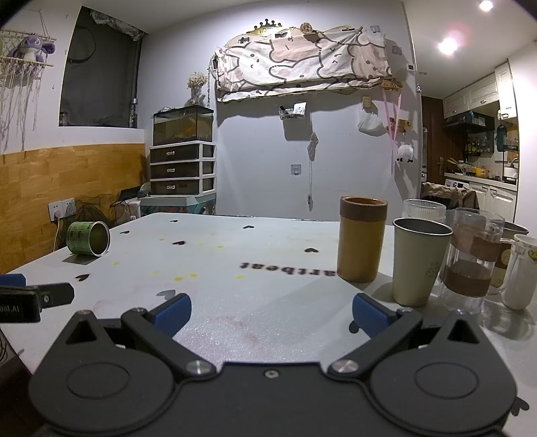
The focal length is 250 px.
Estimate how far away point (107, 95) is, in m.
1.108
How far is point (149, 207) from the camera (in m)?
1.200
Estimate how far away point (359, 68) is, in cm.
99.4
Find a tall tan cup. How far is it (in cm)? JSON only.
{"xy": [362, 220], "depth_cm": 32.3}
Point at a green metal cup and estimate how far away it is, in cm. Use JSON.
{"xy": [86, 237], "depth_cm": 38.9}
